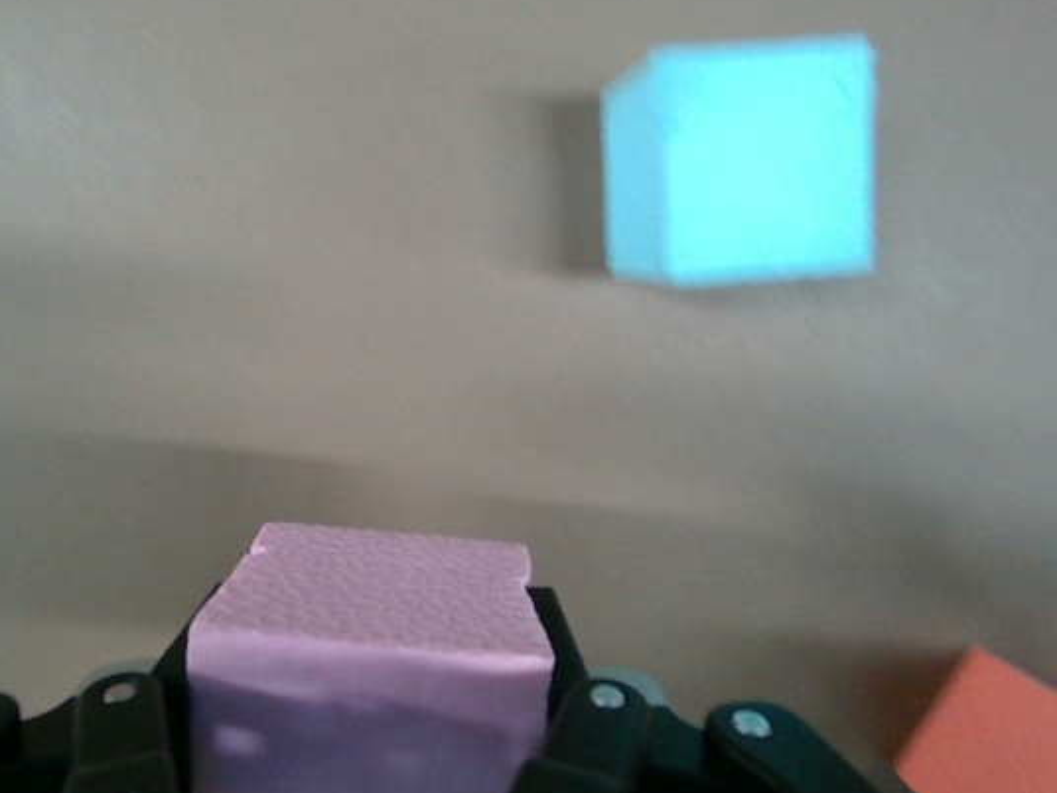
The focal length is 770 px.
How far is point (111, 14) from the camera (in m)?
0.25
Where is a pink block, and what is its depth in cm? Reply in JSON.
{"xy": [367, 665], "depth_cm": 11.6}
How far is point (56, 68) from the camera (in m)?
0.25
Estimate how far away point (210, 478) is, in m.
0.27
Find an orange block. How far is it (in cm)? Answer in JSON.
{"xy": [986, 744], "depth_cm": 26.4}
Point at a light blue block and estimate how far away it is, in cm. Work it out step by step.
Pixel: (740, 158)
Opposite edges: (603, 166), (875, 157)
Size in the image = √((875 - 603)² + (166 - 157)²) = 272 px
True size ≈ 7.9 cm
Depth = focal length · true size / size in the image = 770 · 7.9 / 272 = 22.4 cm
